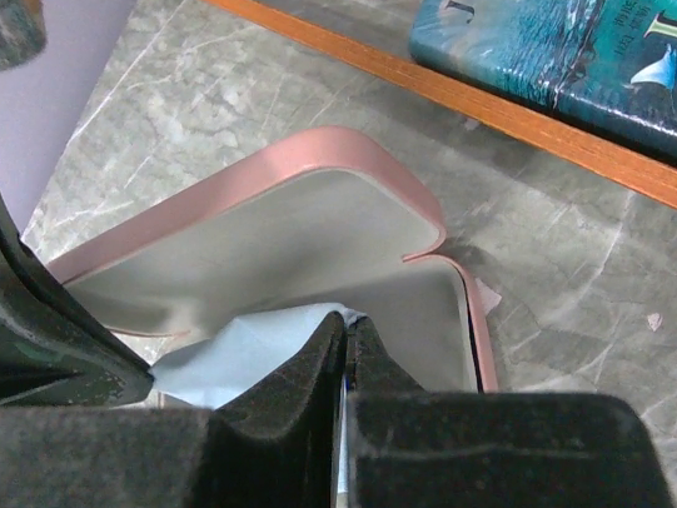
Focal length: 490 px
the surface at 31,18 depth from viewpoint ... 94 mm
the surface at 88,110 depth from viewpoint ... 367 mm
the surface at 163,70 depth from viewpoint ... 318 mm
the surface at 559,339 depth from viewpoint ... 156 mm
